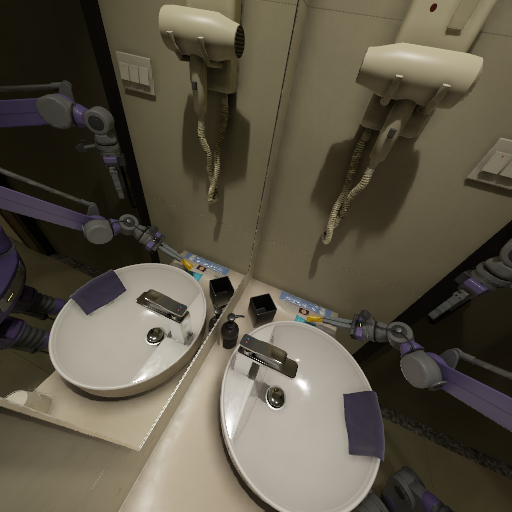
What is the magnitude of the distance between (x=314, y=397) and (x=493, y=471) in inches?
61.45

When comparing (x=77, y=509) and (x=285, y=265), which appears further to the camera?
(x=285, y=265)

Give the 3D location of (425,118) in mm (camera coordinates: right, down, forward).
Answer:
(347, -281, 421)

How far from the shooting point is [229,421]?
53.8 cm

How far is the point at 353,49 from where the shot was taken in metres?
0.431

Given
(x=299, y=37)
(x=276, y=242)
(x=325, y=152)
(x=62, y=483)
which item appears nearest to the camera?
(x=62, y=483)

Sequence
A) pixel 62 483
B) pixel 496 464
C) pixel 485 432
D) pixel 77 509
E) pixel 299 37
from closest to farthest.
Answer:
1. pixel 62 483
2. pixel 77 509
3. pixel 299 37
4. pixel 485 432
5. pixel 496 464

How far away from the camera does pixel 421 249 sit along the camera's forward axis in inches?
24.52

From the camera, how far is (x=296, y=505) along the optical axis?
0.463 metres

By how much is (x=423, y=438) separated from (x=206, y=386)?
1.570 metres

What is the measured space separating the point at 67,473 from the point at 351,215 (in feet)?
2.493

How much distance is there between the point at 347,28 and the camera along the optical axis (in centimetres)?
41.7

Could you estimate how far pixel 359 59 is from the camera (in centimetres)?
43.7

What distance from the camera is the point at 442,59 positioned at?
323 mm

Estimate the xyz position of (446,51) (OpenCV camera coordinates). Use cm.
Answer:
(30.1, -32.3, 32.5)

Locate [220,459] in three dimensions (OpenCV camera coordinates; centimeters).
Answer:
(-9.3, 53.1, 53.8)

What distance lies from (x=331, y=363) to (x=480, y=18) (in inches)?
34.49

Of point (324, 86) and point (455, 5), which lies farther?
point (324, 86)

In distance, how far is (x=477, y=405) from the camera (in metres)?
0.454

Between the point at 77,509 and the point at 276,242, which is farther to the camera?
the point at 276,242

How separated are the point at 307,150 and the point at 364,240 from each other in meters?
0.337

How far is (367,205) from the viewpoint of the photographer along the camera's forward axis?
0.605 metres

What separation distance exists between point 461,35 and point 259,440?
99.6 cm
